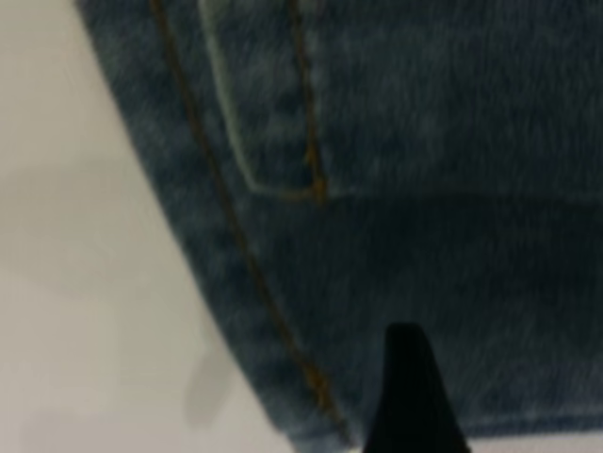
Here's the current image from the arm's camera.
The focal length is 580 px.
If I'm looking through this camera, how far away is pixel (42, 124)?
13.5 cm

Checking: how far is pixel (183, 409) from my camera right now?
15.4 cm

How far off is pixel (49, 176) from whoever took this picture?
13.8 cm

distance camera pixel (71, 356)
15.2 cm

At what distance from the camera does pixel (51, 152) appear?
13.7 cm

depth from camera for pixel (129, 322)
14.8 cm

